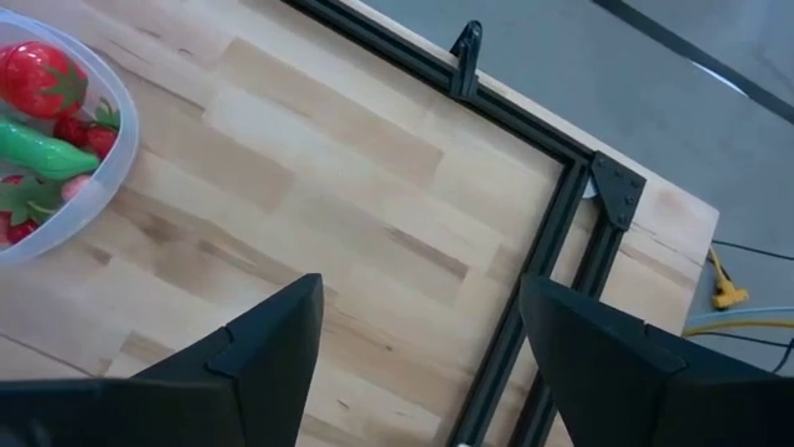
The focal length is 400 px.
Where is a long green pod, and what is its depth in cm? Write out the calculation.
Location: (42, 154)
Edges: (37, 171), (50, 138)
Apparent size = √((50 − 37)² + (171 − 138)²) = 35 px
Actual size ≈ 2.6 cm
Depth = focal length × actual size ÷ apparent size = 400 × 2.6 ÷ 35 = 29.7 cm
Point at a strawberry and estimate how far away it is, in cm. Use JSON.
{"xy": [70, 130], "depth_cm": 30.5}
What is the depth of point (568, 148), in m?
0.396
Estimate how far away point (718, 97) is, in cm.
147.3
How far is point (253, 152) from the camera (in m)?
0.357
